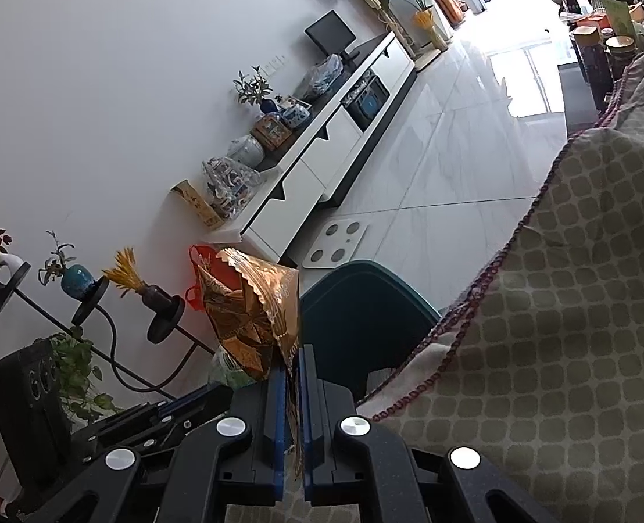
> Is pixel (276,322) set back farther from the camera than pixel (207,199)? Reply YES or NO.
NO.
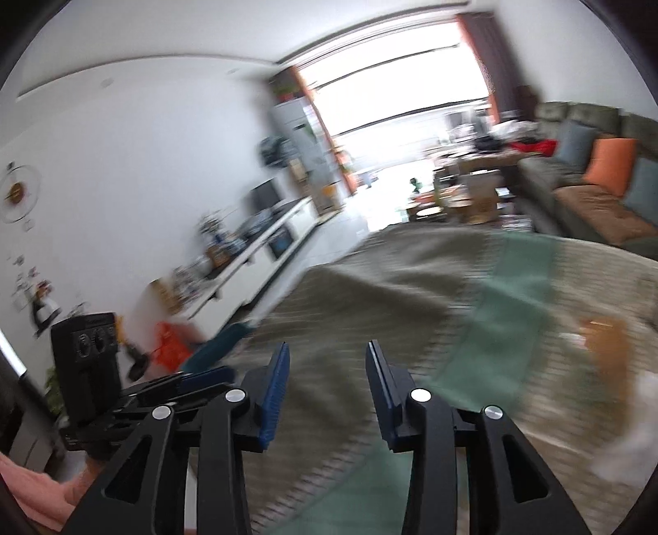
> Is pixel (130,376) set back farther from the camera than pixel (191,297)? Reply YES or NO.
NO.
